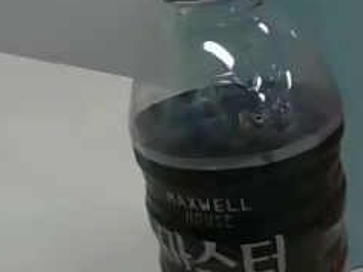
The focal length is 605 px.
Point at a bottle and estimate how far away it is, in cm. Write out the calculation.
Position in the image: (242, 187)
Edge pixels: (144, 182), (340, 149)
Apparent span = sqrt((340 - 144)^2 + (182 - 149)^2) = 199 px
True span: about 6.1 cm
Depth = focal length * true span / apparent span = 605 * 6.1 / 199 = 18.5 cm
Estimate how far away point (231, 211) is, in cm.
17.5
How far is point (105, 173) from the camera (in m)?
0.435
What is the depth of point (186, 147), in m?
0.169
